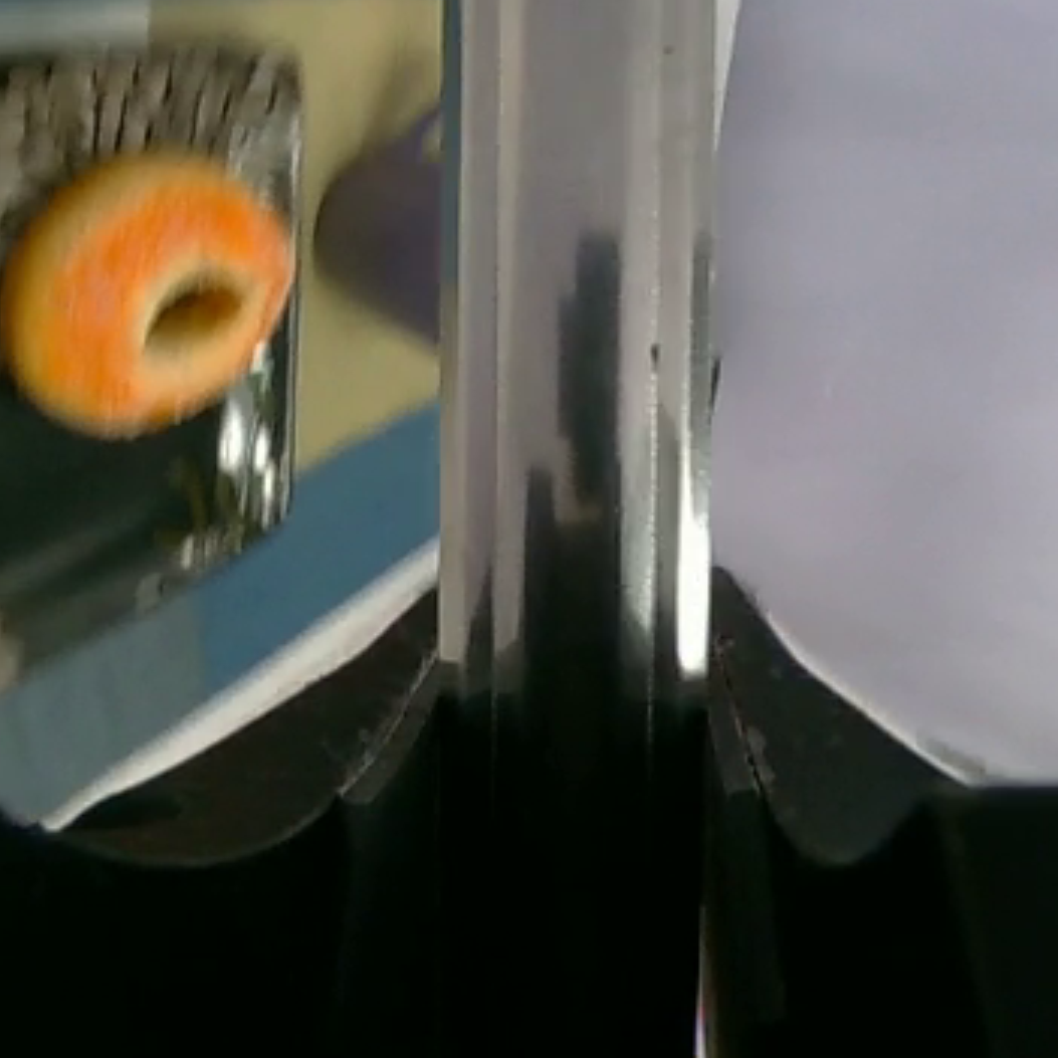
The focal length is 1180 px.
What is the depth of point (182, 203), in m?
0.358
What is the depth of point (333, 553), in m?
0.550
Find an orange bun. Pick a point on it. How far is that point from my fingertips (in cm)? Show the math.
Where the fingertips would meet: pixel (594, 581), depth ≈ 14.9 cm
Orange bun: pixel (152, 275), depth ≈ 35.2 cm
Ahead = object depth − fingertip depth = 35.2 − 14.9 = 20.3 cm
Right of the fingertips ≈ -14.0 cm
Down from the fingertips ≈ -6.8 cm
Total distance = √(ahead² + right² + down²) = √(20.3² + (-14.0)² + (-6.8)²) = 25.6 cm
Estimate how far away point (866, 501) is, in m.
0.966
